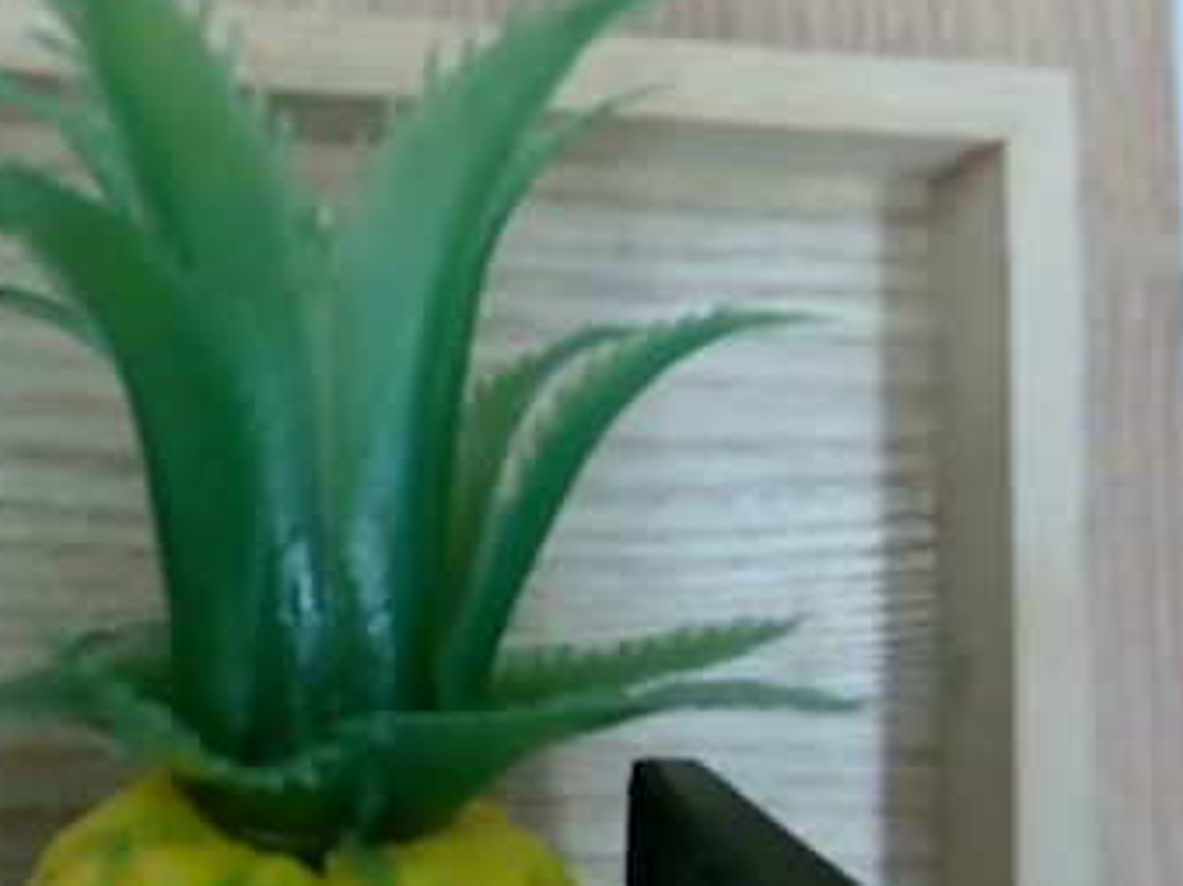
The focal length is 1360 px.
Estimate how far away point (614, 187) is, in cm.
14.8
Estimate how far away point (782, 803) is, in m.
0.14
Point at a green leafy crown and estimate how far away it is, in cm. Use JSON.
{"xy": [351, 499], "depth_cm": 9.2}
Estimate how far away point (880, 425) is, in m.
0.15
